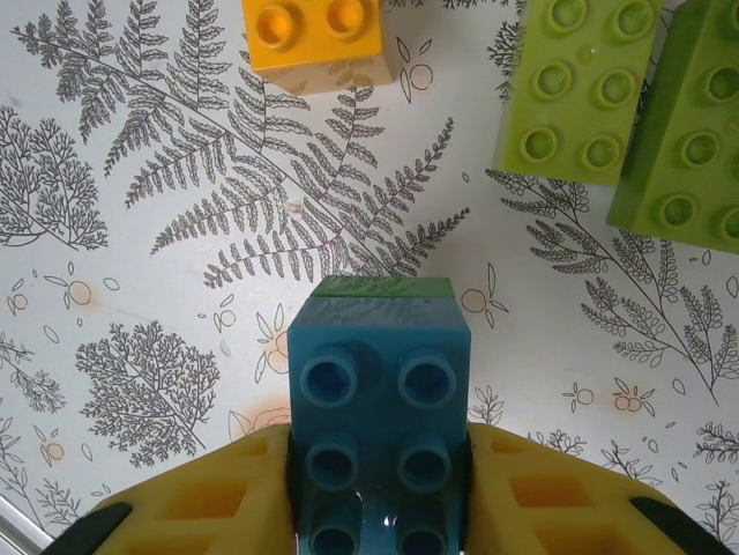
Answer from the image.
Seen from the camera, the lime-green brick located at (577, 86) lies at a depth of 11.7 centimetres.
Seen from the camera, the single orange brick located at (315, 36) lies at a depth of 10.3 centimetres.
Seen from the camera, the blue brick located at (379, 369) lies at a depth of 8.0 centimetres.
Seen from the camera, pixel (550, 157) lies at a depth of 12.1 centimetres.
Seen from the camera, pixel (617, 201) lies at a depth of 13.7 centimetres.
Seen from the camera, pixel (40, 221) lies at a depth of 16.2 centimetres.
